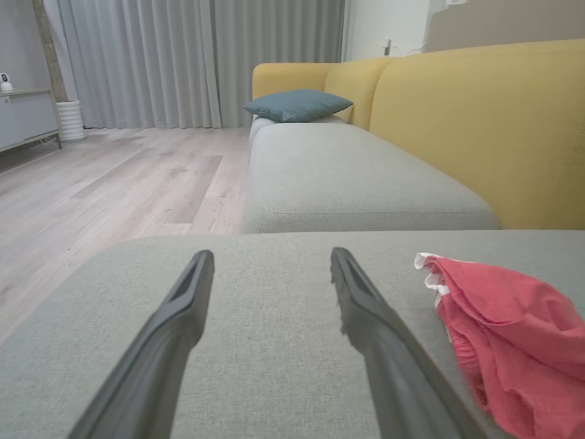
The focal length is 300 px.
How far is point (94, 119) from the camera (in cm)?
352.2
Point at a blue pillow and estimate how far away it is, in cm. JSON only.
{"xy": [301, 105], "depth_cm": 161.1}
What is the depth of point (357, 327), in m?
0.081
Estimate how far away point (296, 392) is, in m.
0.222
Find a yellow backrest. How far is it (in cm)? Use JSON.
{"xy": [528, 116], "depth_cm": 60.8}
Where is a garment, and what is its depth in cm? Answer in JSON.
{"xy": [550, 375], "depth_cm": 17.2}
